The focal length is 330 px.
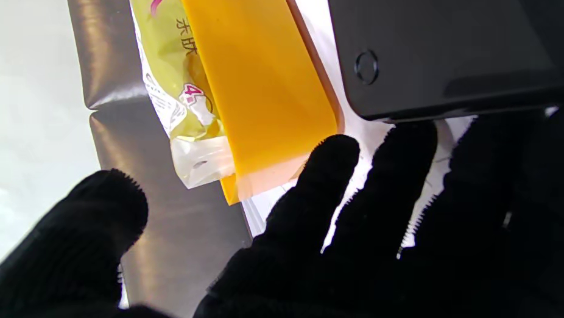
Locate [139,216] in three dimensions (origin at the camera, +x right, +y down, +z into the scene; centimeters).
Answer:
(-4.2, 1.7, 9.8)

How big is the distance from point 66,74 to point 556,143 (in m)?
0.615

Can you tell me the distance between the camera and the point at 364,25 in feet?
0.315

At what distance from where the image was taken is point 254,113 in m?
0.173

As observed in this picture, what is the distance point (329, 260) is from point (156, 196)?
1.510 feet

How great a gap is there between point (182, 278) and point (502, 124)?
19.54 inches

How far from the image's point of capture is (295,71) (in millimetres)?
184

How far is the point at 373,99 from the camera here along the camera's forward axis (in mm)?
98

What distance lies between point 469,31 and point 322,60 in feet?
0.414

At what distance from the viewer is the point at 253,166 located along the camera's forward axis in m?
0.174

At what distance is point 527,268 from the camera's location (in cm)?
6.4

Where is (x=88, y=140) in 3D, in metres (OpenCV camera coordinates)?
(-0.290, -0.028, 0.507)

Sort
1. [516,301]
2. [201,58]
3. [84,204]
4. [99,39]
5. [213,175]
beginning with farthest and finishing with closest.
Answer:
[99,39], [213,175], [201,58], [84,204], [516,301]

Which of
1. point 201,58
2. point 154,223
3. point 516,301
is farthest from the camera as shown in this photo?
point 154,223

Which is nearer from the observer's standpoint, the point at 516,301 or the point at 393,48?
the point at 516,301

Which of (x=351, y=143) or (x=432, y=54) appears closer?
(x=432, y=54)

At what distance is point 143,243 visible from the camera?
0.491 meters

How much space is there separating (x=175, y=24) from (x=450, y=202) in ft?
0.574

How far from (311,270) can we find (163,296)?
449 mm

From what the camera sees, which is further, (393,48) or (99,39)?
(99,39)

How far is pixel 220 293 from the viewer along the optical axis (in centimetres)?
9.2

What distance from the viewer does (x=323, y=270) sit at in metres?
0.099

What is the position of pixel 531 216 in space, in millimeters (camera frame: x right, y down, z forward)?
(50, 12, 65)
